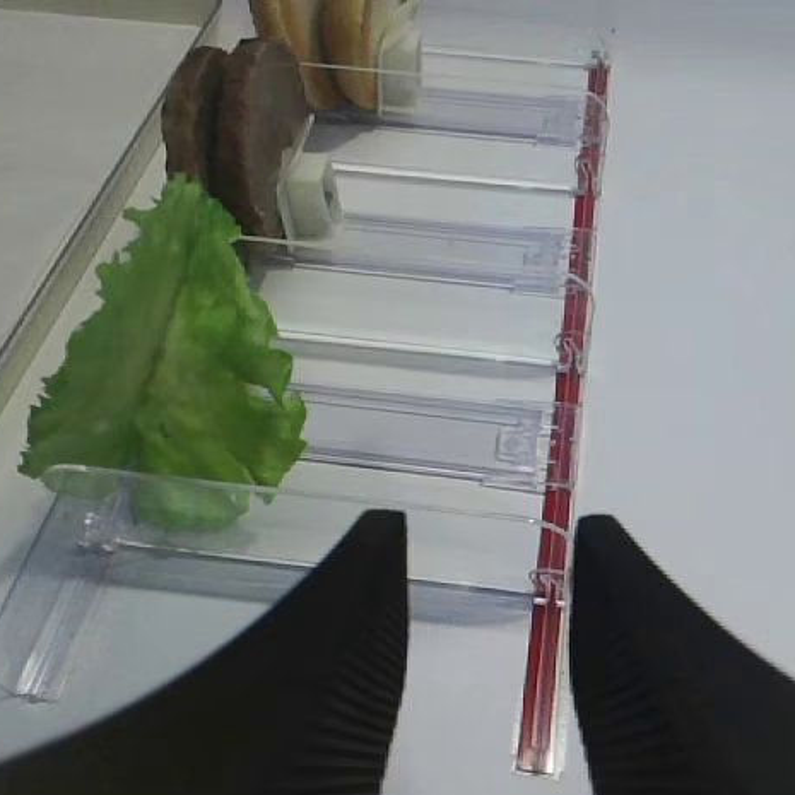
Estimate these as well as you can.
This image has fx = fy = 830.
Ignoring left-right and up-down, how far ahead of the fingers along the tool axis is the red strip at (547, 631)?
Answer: 13.6 cm
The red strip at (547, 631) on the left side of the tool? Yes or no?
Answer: No
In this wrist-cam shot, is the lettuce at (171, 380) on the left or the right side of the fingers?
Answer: Left
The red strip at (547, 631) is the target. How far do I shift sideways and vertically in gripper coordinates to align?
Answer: Right 1.8 cm / down 12.1 cm
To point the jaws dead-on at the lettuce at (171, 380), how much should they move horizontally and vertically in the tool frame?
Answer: Left 11.0 cm / down 3.5 cm
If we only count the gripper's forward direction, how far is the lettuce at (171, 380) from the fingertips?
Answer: 16.2 cm
